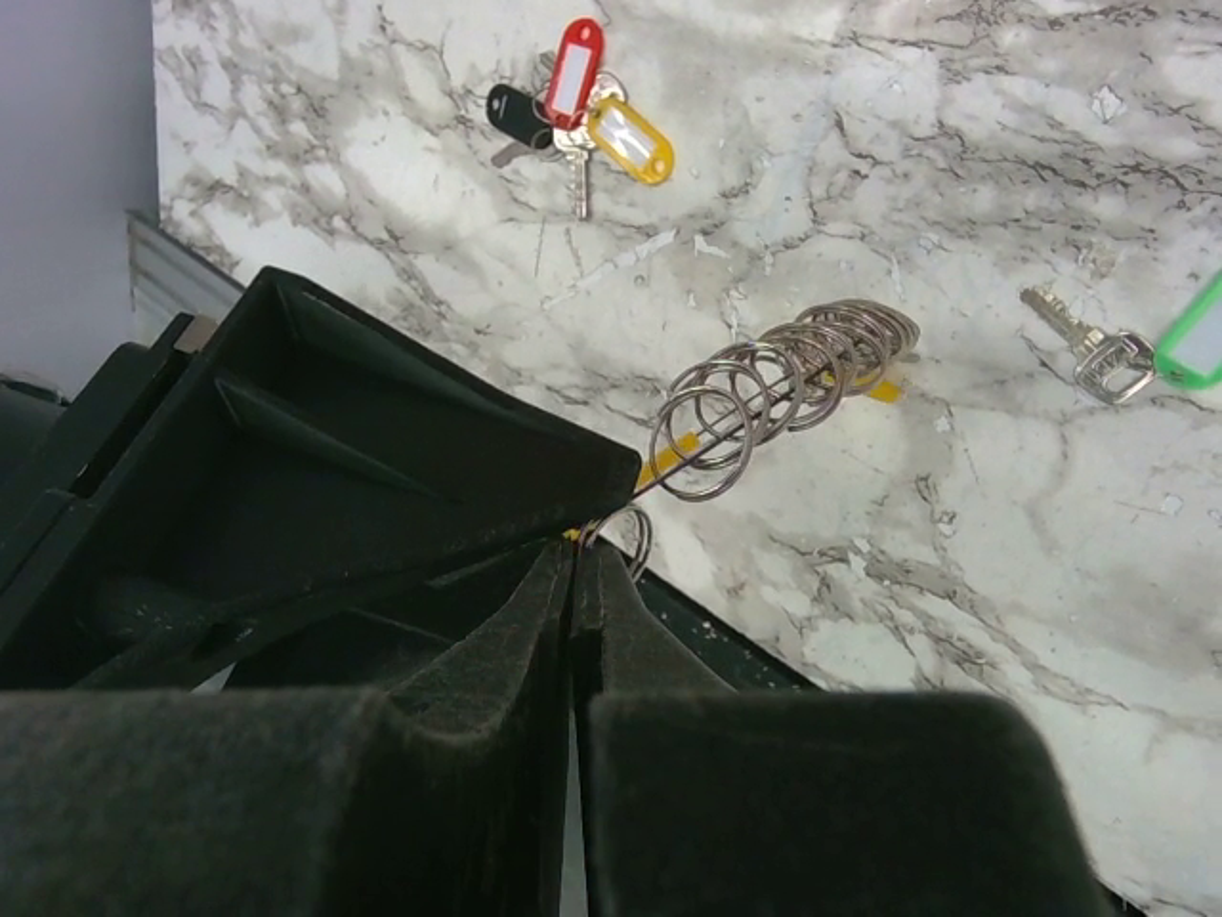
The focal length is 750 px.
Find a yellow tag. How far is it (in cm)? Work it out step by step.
Location: (621, 132)
Edge pixels: (593, 107), (669, 175)
Apparent size = √((669 − 593)² + (175 − 107)²) = 102 px
True size ≈ 4.9 cm
Depth = focal length × true size / apparent size = 750 × 4.9 / 102 = 36.0 cm
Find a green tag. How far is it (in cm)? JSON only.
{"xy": [1190, 348], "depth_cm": 25.0}
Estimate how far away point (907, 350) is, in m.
0.30
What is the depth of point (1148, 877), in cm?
31.3
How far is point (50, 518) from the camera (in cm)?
10.7
